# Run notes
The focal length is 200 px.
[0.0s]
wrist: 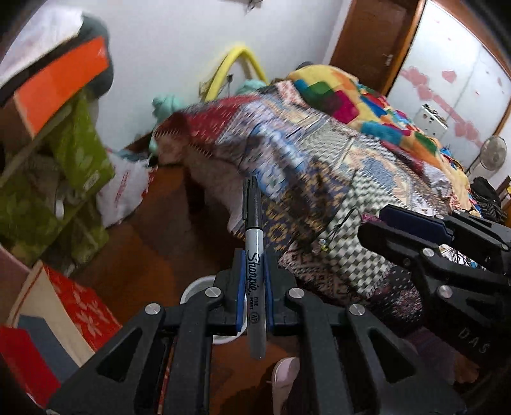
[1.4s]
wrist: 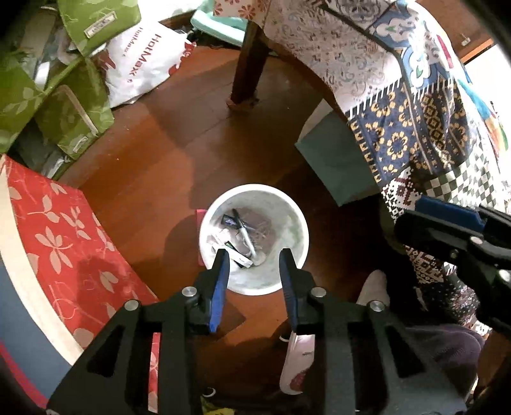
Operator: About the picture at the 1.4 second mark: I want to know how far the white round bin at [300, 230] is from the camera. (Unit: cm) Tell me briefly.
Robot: 34.3 cm or so.
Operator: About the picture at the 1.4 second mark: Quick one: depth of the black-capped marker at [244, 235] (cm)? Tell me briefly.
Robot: Depth: 46.7 cm.
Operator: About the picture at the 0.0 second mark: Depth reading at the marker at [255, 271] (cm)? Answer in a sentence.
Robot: The depth is 10.9 cm.
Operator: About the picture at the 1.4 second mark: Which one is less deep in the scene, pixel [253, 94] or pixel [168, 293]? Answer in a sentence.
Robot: Pixel [168, 293] is the nearer one.
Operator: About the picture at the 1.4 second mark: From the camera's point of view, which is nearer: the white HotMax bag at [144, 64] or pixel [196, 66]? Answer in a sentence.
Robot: The white HotMax bag at [144, 64] is nearer the lens.
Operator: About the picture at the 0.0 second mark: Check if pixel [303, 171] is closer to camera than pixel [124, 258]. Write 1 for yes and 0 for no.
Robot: 1
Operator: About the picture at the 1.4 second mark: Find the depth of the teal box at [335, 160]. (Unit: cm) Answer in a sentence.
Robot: I'd estimate 47.1 cm.
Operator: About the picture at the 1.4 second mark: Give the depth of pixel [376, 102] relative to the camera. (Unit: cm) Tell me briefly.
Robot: 17.0 cm from the camera.
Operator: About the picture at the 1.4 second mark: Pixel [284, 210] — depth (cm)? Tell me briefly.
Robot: Looks like 36.4 cm.
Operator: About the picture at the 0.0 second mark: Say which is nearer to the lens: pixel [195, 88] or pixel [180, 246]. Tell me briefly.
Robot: pixel [180, 246]
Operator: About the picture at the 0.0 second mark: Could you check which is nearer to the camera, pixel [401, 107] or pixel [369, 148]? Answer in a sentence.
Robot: Pixel [369, 148] is in front.
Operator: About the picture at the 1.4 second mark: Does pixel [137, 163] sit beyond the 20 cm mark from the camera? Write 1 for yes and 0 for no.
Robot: 1
